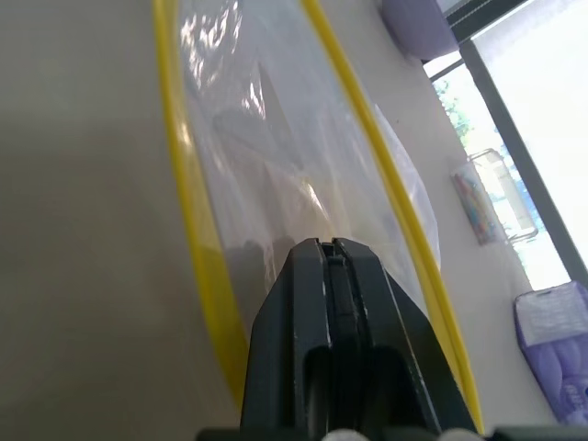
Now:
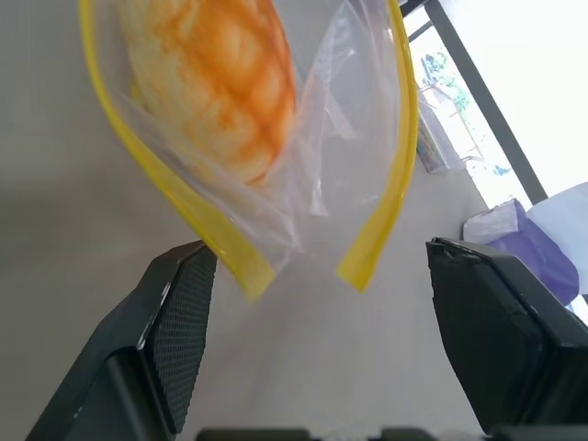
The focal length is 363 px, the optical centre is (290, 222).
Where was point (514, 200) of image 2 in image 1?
[576, 283]
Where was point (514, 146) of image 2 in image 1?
[548, 200]
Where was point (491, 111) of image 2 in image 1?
[525, 161]
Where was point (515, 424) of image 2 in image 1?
on the gripper
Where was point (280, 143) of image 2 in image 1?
hidden
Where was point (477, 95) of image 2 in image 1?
[510, 142]
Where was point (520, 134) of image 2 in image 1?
[555, 187]
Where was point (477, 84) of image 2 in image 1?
[510, 131]
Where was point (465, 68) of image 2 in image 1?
[498, 114]
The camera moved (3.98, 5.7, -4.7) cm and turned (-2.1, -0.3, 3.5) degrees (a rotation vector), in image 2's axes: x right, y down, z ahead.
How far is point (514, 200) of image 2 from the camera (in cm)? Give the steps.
Same point in image 1: (576, 283)
Lens distortion: small
Corrected for the turn = (576, 283) rotated by (2.1, 0.3, -3.5) degrees = (581, 252)
Shift in x = 581 - 514 = 67 px
Pixels from centre = 581 - 290 = 291 px
Depth = (focal length * move right - pixels from centre * move ahead) / shift = (363 * 3.98 - 291 * (-4.7)) / 67 = (1444.74 - (-1367.7)) / 67 = 2812.44 / 67 = 42.0 cm
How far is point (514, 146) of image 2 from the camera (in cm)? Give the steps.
Same point in image 1: (548, 200)
Lens distortion: small
Corrected for the turn = (548, 200) rotated by (2.1, 0.3, -3.5) degrees = (550, 171)
Shift in x = 550 - 514 = 36 px
Pixels from centre = 550 - 290 = 260 px
Depth = (focal length * move right - pixels from centre * move ahead) / shift = (363 * 3.98 - 260 * (-4.7)) / 36 = (1444.74 - (-1222)) / 36 = 2666.74 / 36 = 74.1 cm
